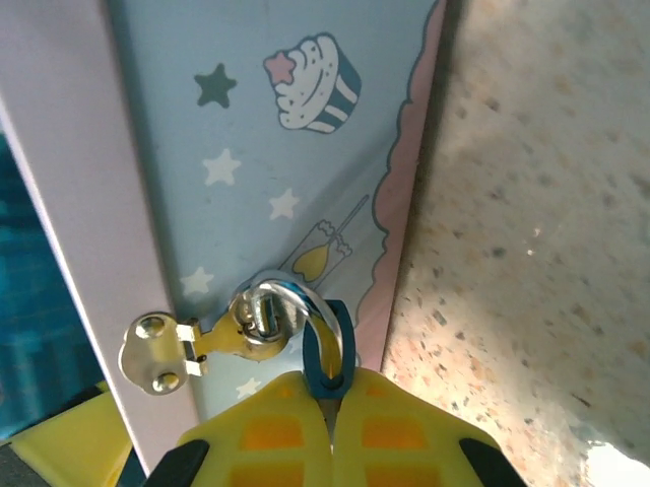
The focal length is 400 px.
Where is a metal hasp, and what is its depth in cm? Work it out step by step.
Location: (164, 350)
Edge pixels: (124, 342), (337, 320)
Size in the image = √((337 - 124)² + (342 - 320)²) = 214 px
Actual size ≈ 4.2 cm
Distance from the camera = focal length · actual size / size in the image = 400 · 4.2 / 214 = 7.9 cm
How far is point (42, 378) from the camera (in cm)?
62.1
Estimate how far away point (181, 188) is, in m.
0.069
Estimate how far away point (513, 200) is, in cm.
8.1
